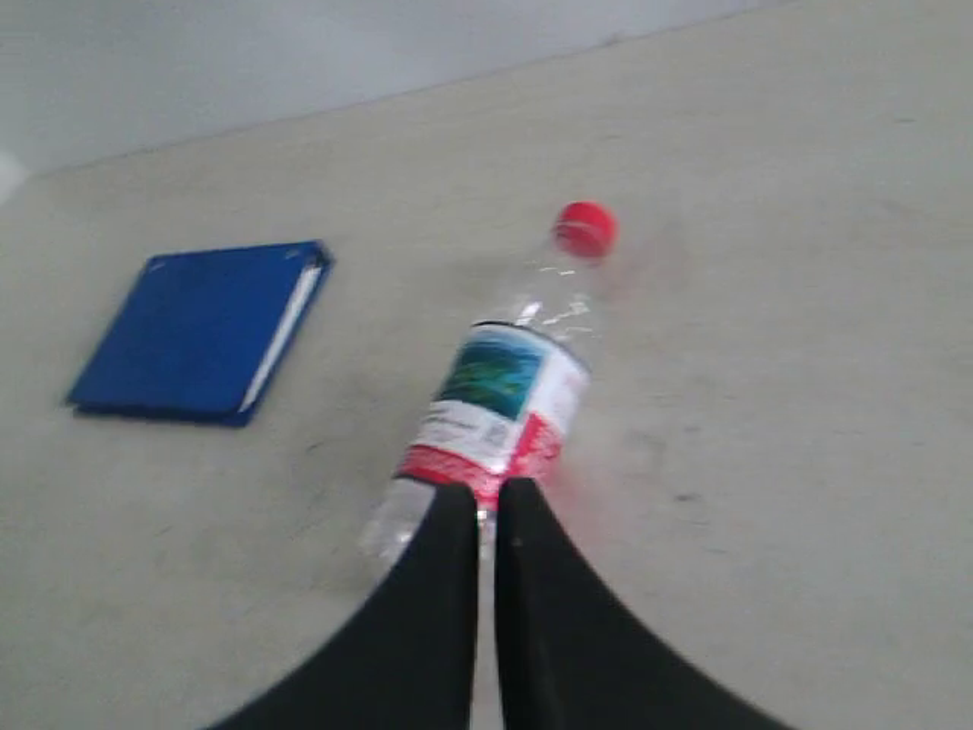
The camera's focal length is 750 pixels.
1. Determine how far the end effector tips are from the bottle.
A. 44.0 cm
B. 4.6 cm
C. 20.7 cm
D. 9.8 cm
C.
